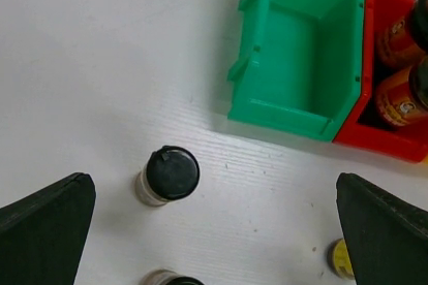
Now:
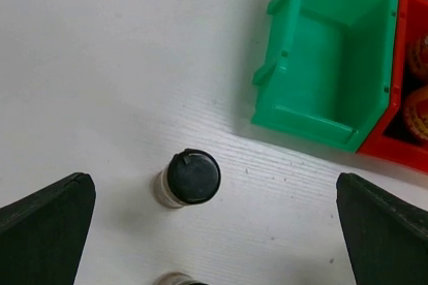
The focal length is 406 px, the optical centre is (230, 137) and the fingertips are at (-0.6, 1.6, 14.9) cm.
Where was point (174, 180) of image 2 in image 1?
[153, 177]
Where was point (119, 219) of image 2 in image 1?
[102, 220]
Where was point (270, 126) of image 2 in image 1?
[247, 121]
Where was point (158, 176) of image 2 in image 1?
[138, 175]
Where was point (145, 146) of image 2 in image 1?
[125, 146]
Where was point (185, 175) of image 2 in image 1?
[164, 171]
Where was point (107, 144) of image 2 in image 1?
[86, 146]
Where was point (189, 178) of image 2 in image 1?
[168, 175]
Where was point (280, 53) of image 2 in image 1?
[252, 48]
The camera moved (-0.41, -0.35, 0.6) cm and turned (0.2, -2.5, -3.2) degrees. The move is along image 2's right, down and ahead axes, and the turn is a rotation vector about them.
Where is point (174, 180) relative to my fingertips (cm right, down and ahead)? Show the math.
Same point in image 1: (153, 177)
Lens distortion: small
Without the rotation = (153, 177) rotated by (-0.2, 2.5, 3.2) degrees = (169, 174)
Parallax in y = 174 − 180 = -6 px, too small to triangulate
Depth by eye ≈ 29.2 cm
Right of the camera = (x − centre x) × depth / focal length = (174 − 230) × 29.2 / 406 = -4.0 cm
Down from the camera = (y − centre y) × depth / focal length = (180 − 137) × 29.2 / 406 = 3.1 cm
From the fingertips = (right, down, depth) − fingertips = (-4.0, 3.1, 29.2) − (-0.6, 1.6, 14.9) = (-3.4, 1.5, 14.3) cm
Would closing now pinch that exact spot? no
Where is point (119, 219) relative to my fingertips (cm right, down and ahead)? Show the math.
Same point in image 1: (102, 220)
Lens distortion: small
Without the rotation = (102, 220) rotated by (-0.2, 2.5, 3.2) degrees = (117, 214)
Parallax in y = 214 − 219 = -5 px, too small to triangulate
Depth by eye ≈ 37.2 cm
Right of the camera = (x − centre x) × depth / focal length = (119 − 230) × 37.2 / 406 = -10.2 cm
Down from the camera = (y − centre y) × depth / focal length = (219 − 137) × 37.2 / 406 = 7.5 cm
From the fingertips = (right, down, depth) − fingertips = (-10.2, 7.5, 37.2) − (-0.6, 1.6, 14.9) = (-9.6, 5.9, 22.3) cm
Would closing now pinch that exact spot? no
